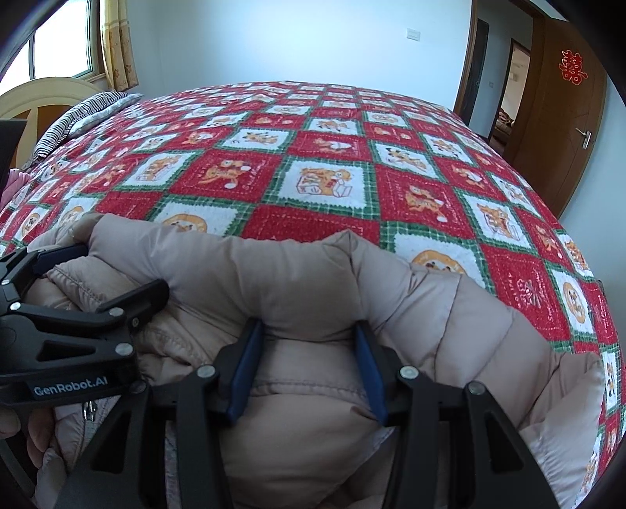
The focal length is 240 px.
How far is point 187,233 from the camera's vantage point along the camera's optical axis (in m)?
0.12

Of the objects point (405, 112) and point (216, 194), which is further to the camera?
point (405, 112)

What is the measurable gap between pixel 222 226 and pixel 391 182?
0.16 metres

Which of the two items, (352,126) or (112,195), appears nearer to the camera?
(112,195)

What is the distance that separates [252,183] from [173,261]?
0.12 m

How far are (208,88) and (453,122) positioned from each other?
0.94 m

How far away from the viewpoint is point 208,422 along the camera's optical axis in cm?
5.2

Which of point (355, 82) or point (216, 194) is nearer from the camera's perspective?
point (216, 194)

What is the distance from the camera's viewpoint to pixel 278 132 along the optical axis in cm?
29.8

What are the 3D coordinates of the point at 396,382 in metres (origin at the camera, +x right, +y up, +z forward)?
(0.030, -0.038, 0.069)

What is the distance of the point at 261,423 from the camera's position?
0.270 feet

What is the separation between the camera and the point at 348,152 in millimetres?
258

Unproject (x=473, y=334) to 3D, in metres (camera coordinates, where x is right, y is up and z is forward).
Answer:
(0.079, -0.031, 0.089)

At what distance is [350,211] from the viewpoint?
0.18 m

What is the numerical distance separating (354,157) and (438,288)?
0.651 feet

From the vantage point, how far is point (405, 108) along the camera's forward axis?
0.49 m

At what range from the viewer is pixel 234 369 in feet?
0.25
